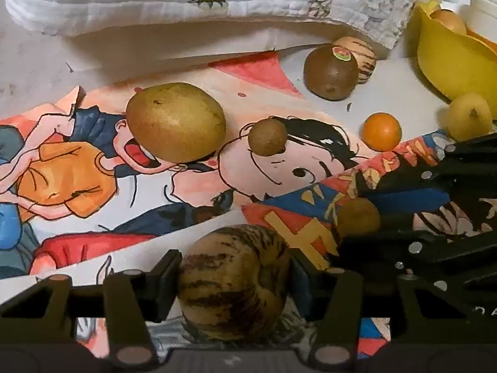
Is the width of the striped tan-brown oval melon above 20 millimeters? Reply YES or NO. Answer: YES.
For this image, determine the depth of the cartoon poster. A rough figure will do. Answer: 208 millimeters.
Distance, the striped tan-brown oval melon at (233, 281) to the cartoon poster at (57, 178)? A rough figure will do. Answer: 152 millimeters.
